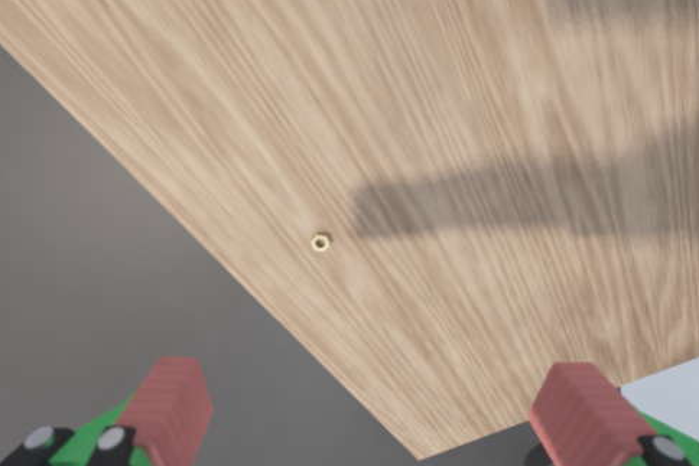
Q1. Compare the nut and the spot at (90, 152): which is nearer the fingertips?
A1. nut

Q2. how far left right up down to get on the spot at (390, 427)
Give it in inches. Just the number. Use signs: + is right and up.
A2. [1.5, -7.5]

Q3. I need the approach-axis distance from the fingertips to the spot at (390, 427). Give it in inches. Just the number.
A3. 4.4

